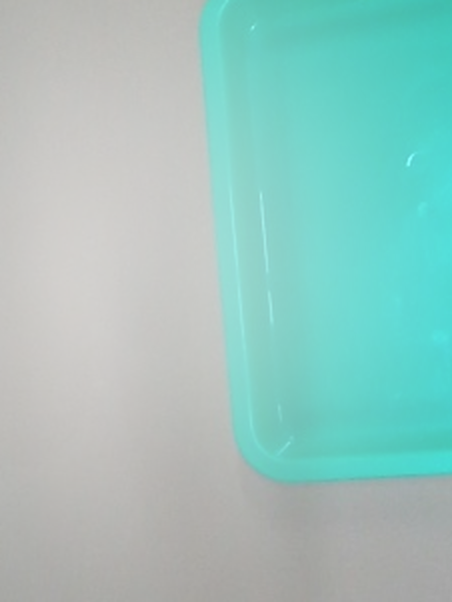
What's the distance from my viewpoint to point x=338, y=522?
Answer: 50.0 cm
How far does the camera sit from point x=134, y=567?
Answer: 53.9 cm
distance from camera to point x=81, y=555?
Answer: 55.1 cm
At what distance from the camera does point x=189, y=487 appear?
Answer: 53.1 cm
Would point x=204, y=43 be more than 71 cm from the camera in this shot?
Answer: nope
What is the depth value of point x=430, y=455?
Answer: 45.5 cm
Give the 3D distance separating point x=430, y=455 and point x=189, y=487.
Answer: 17.1 cm
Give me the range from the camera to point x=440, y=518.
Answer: 48.1 cm
